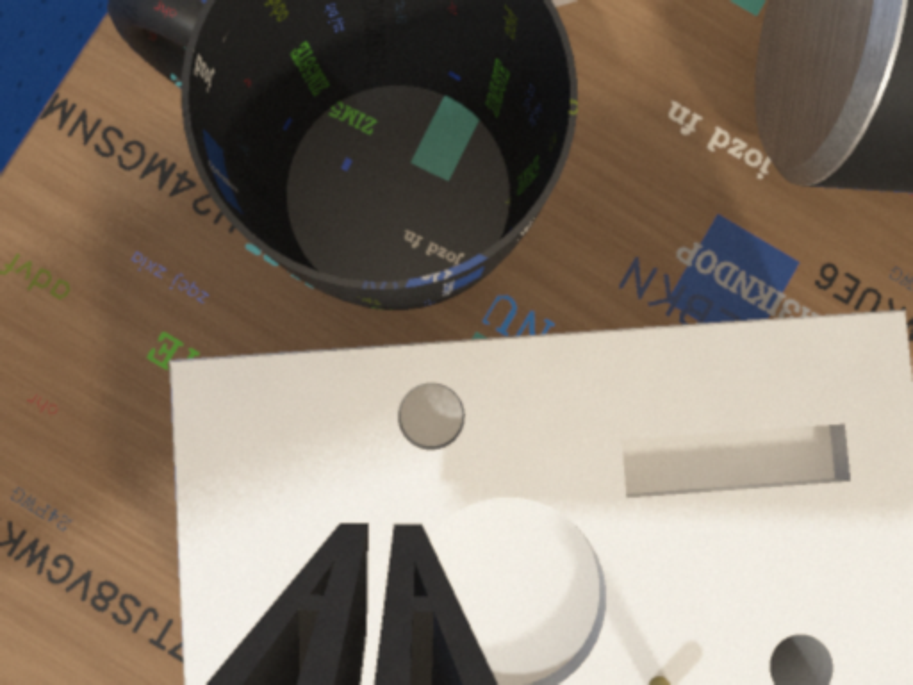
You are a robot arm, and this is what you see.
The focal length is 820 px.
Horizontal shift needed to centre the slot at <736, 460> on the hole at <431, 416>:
6.7 centimetres
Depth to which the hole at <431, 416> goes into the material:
1.8 centimetres
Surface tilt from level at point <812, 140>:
90 deg
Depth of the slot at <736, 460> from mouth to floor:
0.7 centimetres
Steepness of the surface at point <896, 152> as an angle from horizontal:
66 deg
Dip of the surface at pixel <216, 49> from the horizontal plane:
89 deg
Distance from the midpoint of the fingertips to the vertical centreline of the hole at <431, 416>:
2.5 centimetres
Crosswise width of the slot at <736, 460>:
1.3 centimetres
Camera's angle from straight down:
4 deg
